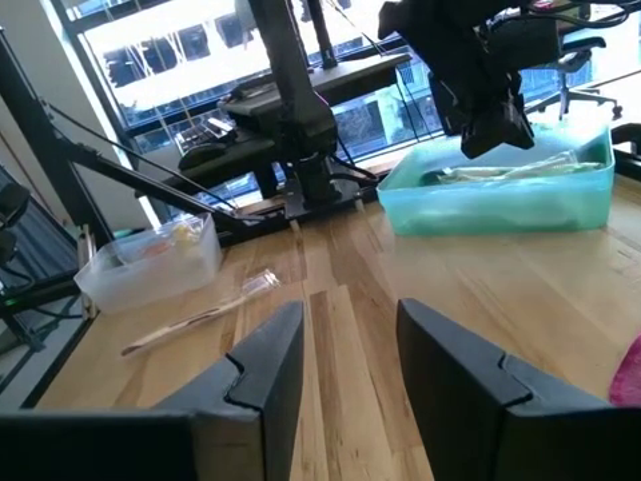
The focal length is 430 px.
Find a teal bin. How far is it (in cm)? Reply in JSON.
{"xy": [561, 202], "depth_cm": 44.4}
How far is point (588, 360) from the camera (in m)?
0.308
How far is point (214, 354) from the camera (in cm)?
45.1
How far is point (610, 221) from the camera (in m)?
0.451
